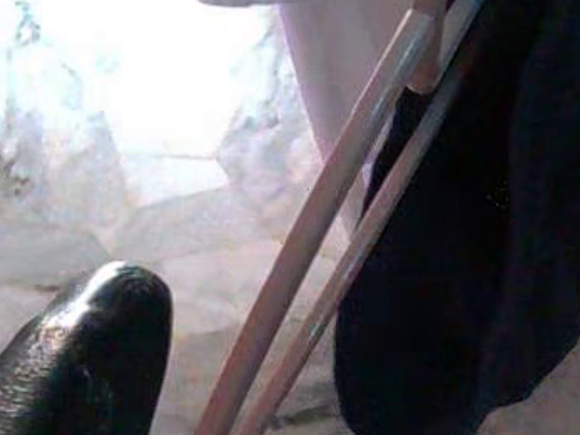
Give me the depth of point (0,233).
113.0 cm
Can you tell me whether point (167,216) or point (10,74) is closer to the camera?
Point (167,216)
what depth is point (320,412) at
84.3 cm
Length of the straight line joining point (55,273) and point (0,233)?
14.7 cm
